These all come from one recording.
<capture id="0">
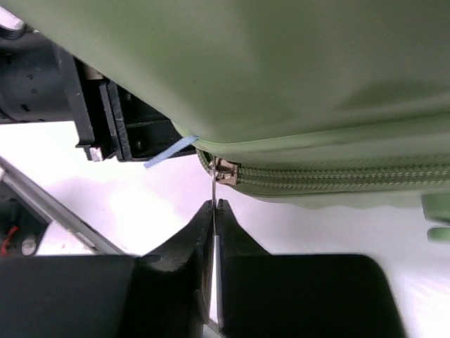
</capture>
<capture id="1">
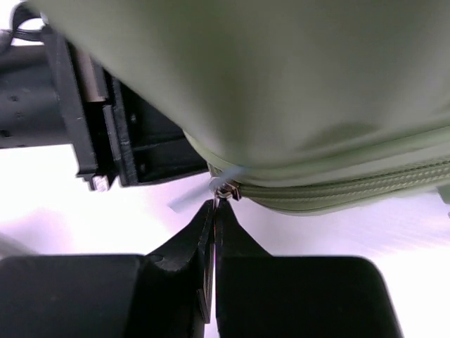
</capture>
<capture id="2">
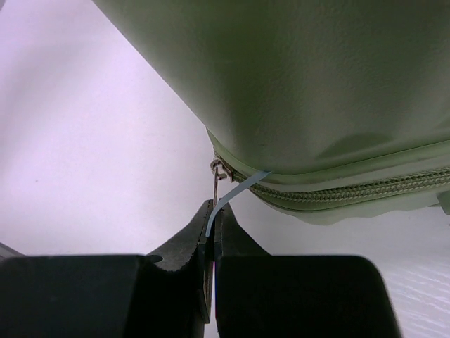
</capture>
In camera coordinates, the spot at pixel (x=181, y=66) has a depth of seventy-nine millimetres.
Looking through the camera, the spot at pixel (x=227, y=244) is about eighty-seven millimetres away.
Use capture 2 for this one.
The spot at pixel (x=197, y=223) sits one hundred eight millimetres from the camera.
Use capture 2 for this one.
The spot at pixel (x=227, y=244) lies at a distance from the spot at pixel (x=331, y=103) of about fifty-four millimetres.
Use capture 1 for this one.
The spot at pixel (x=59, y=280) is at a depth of thirty-two millimetres.
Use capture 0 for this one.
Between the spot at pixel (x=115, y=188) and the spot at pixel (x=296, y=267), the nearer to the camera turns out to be the spot at pixel (x=296, y=267).
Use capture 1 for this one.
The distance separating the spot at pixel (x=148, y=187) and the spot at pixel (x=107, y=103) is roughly one hundred forty-five millimetres.
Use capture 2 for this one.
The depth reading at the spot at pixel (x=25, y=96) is four hundred forty-two millimetres.
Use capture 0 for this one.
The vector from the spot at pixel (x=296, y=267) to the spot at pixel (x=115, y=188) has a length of three hundred thirty-eight millimetres.
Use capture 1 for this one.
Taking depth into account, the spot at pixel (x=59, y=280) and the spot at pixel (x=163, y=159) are one hundred thirty-eight millimetres apart.
